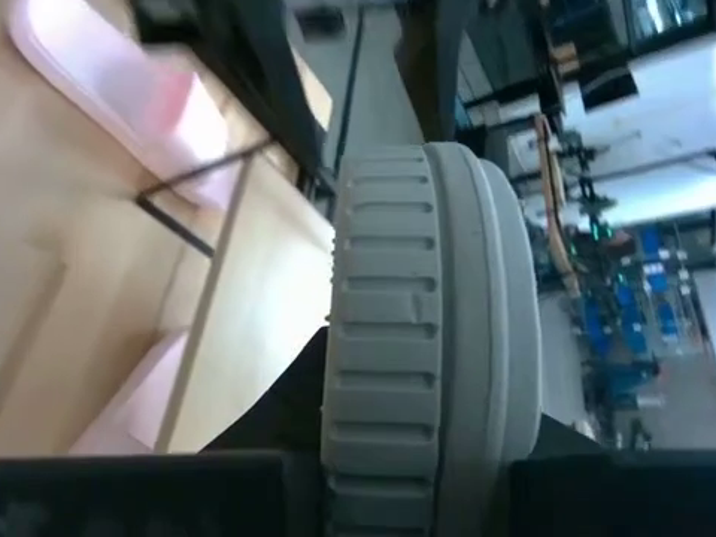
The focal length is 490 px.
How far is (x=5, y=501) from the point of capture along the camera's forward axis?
35mm

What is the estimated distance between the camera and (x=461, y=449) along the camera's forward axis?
6.1 cm

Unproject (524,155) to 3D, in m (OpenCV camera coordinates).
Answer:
(1.251, -0.850, 3.720)

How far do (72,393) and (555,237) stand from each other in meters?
3.218

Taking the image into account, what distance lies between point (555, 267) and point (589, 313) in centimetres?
194.8

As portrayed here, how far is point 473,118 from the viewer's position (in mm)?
4129

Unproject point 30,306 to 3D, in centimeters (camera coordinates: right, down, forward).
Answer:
(-23.8, 2.8, 34.1)

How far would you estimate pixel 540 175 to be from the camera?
11.844ft

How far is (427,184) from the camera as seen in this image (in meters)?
0.077

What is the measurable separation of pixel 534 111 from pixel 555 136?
28.0 cm

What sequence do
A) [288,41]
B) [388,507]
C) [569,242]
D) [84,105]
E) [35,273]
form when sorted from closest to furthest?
[388,507], [288,41], [35,273], [84,105], [569,242]

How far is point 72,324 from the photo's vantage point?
36.6 centimetres

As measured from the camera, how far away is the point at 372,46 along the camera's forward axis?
3315 mm

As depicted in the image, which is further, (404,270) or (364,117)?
(364,117)

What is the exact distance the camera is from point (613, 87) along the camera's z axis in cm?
366.8

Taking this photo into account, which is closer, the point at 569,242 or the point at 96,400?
the point at 96,400

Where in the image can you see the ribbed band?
(384, 319)

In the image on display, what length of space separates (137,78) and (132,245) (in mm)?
155
